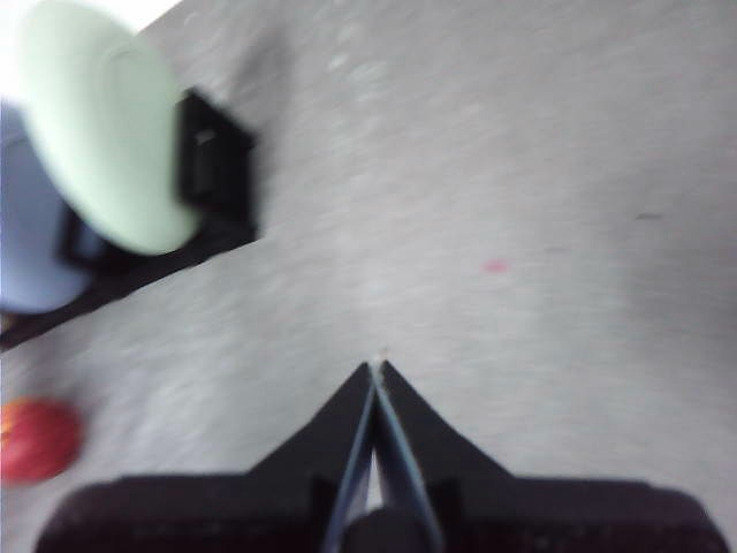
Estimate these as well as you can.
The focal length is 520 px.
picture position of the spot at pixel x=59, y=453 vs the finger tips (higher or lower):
lower
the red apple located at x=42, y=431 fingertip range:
42.8 cm
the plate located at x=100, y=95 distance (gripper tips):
33.2 cm
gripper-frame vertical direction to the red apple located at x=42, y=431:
down
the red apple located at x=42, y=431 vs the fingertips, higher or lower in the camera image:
lower
